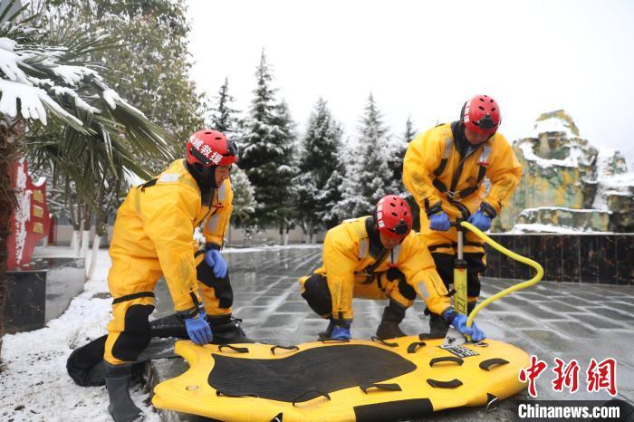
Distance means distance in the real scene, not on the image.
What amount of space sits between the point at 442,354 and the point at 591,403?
72cm

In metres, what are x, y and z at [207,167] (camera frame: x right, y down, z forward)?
(-0.68, -0.27, 2.58)

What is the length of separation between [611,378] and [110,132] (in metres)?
3.21

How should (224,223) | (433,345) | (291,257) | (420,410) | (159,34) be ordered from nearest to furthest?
1. (420,410)
2. (433,345)
3. (224,223)
4. (159,34)
5. (291,257)

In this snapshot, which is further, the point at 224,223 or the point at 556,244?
the point at 556,244

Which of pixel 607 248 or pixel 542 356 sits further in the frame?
pixel 607 248

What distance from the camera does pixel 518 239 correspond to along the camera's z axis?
27.3 ft

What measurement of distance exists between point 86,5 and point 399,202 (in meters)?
7.44

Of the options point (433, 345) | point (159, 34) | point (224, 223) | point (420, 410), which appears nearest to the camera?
point (420, 410)

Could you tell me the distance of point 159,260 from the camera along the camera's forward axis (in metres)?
2.30

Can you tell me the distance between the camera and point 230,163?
261cm

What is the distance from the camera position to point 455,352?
2375 millimetres

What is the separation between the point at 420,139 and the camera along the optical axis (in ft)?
10.7

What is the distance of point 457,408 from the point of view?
194 cm

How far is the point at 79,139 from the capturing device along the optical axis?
109 inches

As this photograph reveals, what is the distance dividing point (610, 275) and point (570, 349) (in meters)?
5.10

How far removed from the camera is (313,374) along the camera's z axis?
7.20 ft

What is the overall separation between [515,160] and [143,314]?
290 cm

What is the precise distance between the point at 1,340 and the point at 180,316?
57.1 inches

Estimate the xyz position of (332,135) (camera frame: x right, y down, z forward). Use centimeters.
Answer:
(123, -588, 3222)

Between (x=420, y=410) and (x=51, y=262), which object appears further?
(x=51, y=262)

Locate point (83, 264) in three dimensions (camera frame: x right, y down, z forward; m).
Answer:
(-3.35, 0.77, 5.95)

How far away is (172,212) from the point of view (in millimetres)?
2275
